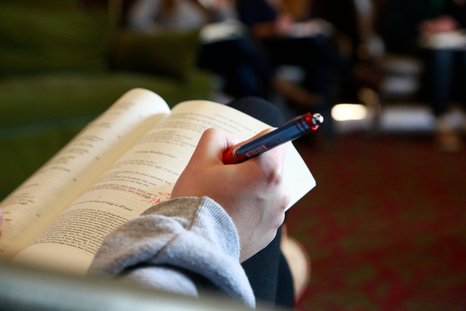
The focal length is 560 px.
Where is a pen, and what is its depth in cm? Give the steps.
Pixel: (274, 138)
Edges: (223, 162), (323, 117)
Size in the image = sqrt((323 - 223)^2 + (162 - 117)^2) = 110 px
True size: about 8.5 cm
Depth = focal length * true size / size in the image = 560 * 8.5 / 110 = 43.3 cm
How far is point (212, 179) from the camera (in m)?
0.444
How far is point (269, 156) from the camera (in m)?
0.447
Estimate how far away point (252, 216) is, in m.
0.450
